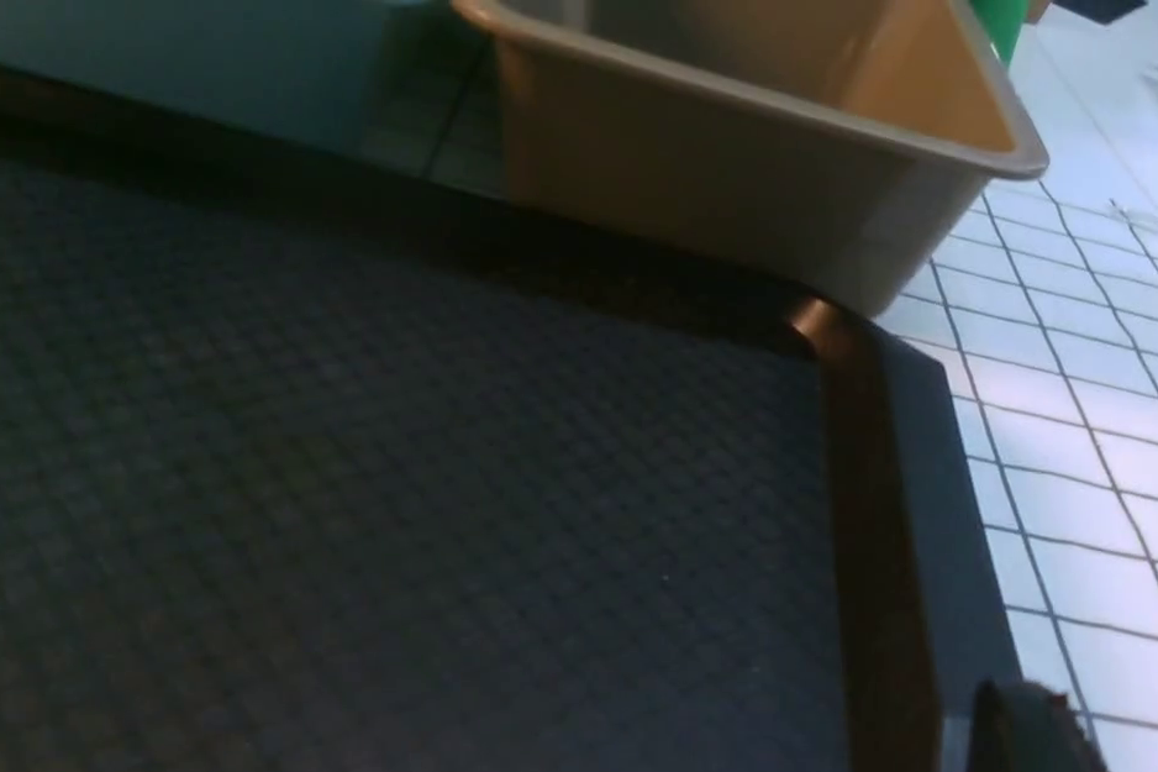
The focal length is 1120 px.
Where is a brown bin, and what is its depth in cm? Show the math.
Location: (747, 162)
Opposite edges: (504, 158), (1048, 158)
Span in pixels = 1048 - 504 = 544 px
Physical span ~ 19.0 cm
Distance from the camera = focal length * physical span / span in pixels = 1120 * 19.0 / 544 = 39.1 cm
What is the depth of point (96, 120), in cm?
38.7
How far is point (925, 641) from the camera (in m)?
0.268
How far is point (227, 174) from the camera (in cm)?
40.2
